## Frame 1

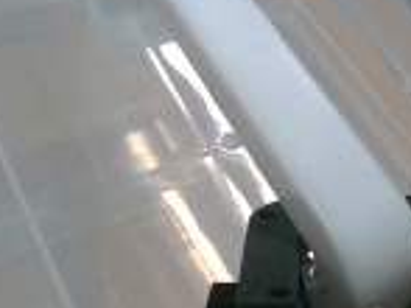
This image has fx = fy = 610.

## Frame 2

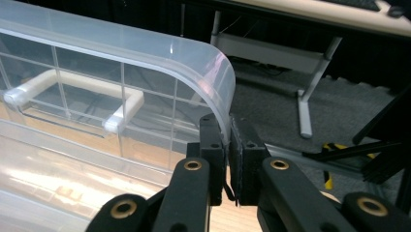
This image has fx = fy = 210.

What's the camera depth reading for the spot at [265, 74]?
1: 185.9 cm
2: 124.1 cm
1
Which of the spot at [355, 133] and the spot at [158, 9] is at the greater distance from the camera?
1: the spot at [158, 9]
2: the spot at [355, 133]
1
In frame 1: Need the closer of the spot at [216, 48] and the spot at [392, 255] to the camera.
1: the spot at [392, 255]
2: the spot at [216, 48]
1
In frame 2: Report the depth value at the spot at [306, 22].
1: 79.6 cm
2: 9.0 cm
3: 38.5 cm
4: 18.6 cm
1
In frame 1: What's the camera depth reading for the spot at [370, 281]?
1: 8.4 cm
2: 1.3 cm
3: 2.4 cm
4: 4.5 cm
1
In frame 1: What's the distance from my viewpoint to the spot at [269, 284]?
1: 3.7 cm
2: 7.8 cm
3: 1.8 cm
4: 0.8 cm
2
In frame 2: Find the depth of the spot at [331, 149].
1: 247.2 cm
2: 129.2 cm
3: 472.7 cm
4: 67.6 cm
2
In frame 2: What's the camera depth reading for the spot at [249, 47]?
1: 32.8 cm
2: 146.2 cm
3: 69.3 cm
2
